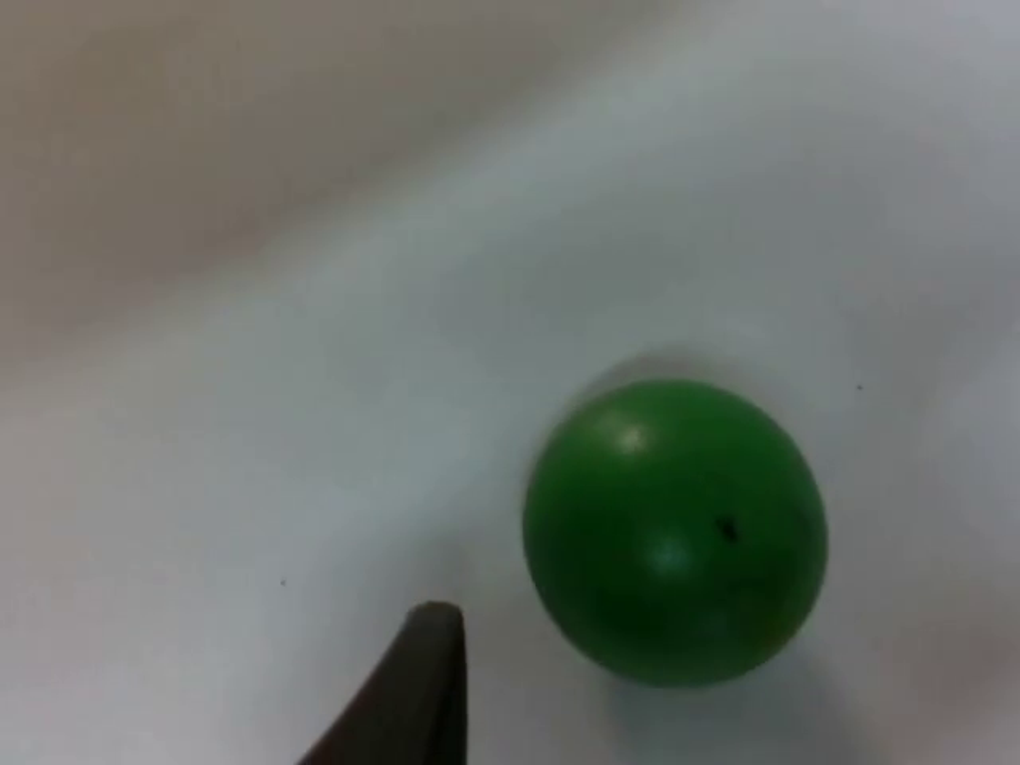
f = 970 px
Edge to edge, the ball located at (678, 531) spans 41 mm.
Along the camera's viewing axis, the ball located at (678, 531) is 123 mm out.
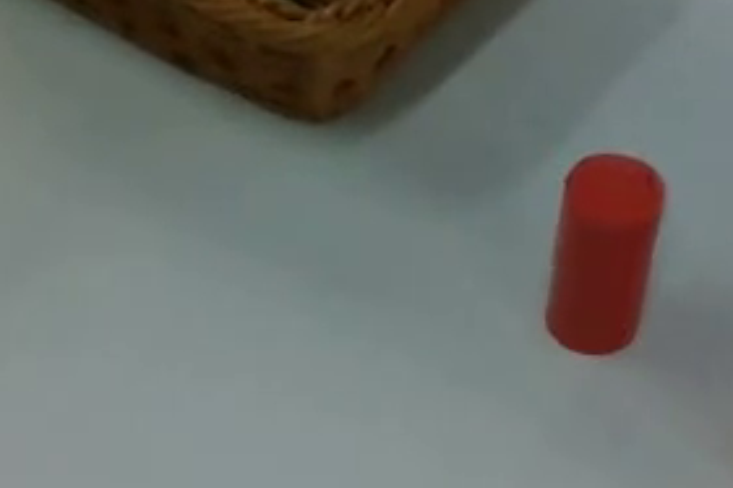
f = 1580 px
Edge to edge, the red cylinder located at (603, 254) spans 28 mm.
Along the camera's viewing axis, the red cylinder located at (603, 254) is 452 mm out.
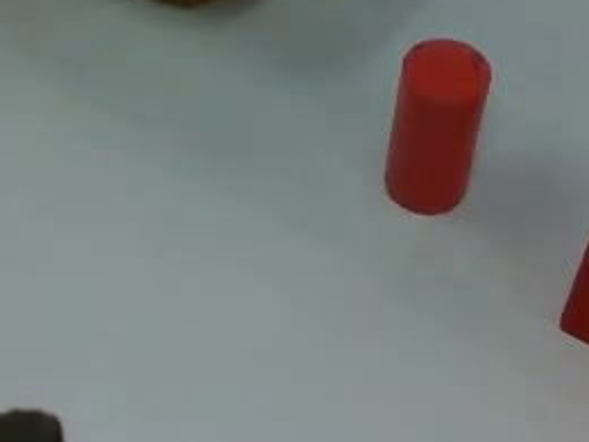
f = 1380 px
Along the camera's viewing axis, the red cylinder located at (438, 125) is 451 mm out.
